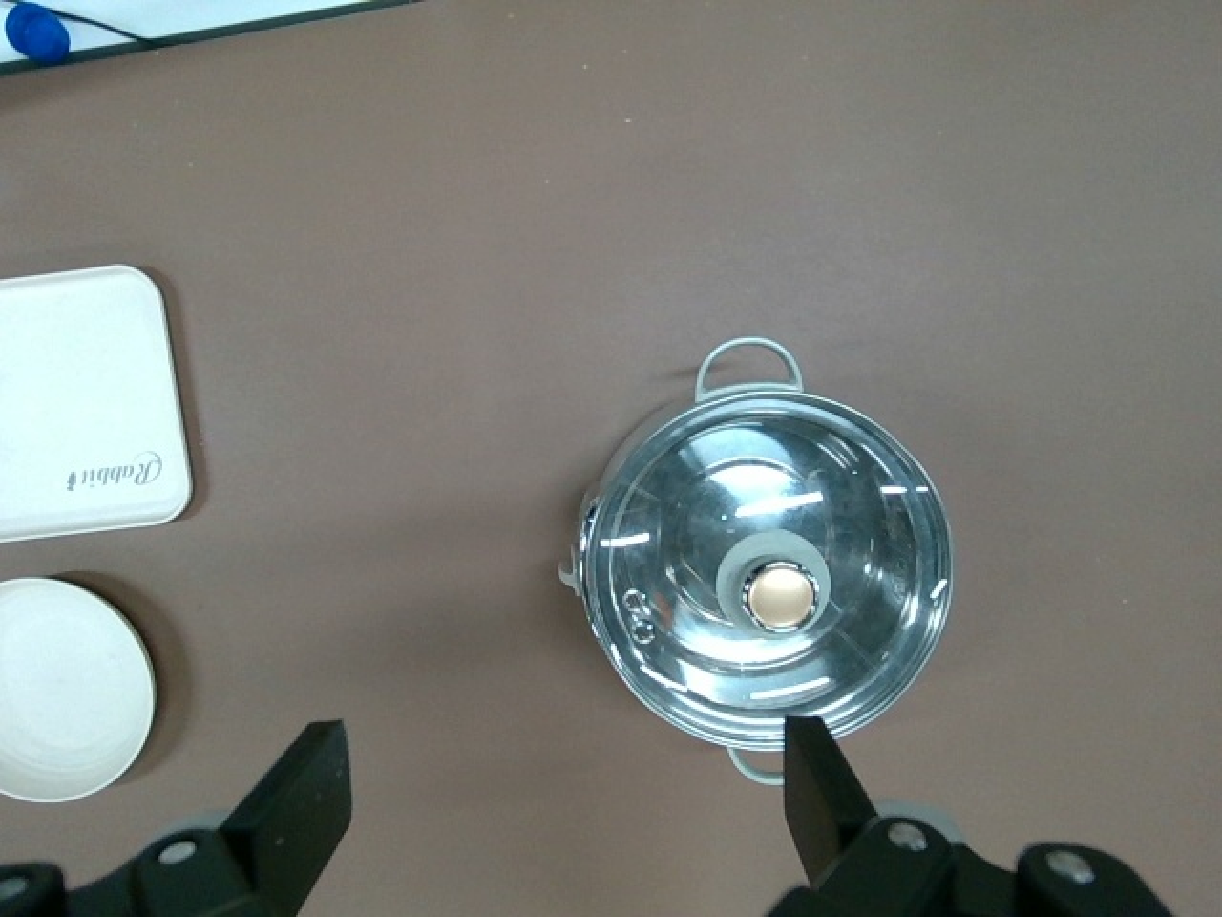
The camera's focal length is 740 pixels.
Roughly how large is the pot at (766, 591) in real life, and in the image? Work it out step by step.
True span ≈ 24.8 cm
Edge pixels: (630, 440), (900, 694)
Span in pixels = √((900 − 630)² + (694 − 440)²) = 371 px
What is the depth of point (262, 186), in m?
0.610
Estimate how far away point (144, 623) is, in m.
0.649
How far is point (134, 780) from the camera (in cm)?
66.2
